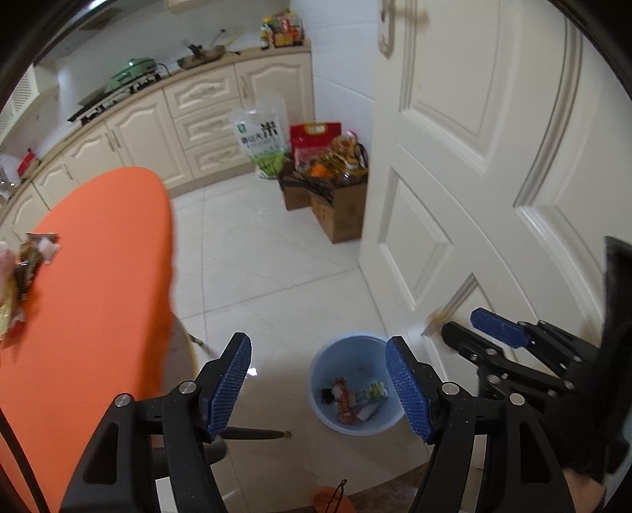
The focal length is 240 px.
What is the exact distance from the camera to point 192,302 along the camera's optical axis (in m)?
0.989

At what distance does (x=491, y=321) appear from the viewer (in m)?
0.119

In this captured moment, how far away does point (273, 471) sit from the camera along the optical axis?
61.4 centimetres

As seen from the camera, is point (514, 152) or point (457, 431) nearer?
point (457, 431)

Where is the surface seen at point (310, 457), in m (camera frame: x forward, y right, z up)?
(0.645, -0.023, -0.567)

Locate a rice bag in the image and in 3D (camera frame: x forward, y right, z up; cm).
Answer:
(260,139), at (124.5, -31.9, 76.3)

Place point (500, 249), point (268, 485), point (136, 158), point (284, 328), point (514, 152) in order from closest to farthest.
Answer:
point (514, 152) < point (500, 249) < point (268, 485) < point (284, 328) < point (136, 158)

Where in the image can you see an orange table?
(87, 292)

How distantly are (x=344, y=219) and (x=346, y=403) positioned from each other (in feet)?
2.305

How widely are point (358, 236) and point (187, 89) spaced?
3.955ft

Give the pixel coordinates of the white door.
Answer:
(493, 158)

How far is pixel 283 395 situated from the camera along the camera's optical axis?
0.774 metres

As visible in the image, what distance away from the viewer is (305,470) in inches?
24.38

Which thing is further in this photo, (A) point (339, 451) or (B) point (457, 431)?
(A) point (339, 451)

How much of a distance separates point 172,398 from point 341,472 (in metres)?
0.793

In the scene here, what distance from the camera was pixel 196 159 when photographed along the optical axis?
4.247 ft

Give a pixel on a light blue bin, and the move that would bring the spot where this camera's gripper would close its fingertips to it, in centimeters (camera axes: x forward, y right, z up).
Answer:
(352, 388), offset (62.5, 10.9, -32.7)

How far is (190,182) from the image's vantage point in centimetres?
139.5

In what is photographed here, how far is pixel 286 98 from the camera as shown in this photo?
117.5 centimetres

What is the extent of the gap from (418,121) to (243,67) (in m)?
1.144

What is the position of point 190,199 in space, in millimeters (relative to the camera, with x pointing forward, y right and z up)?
(1418, -809, 489)
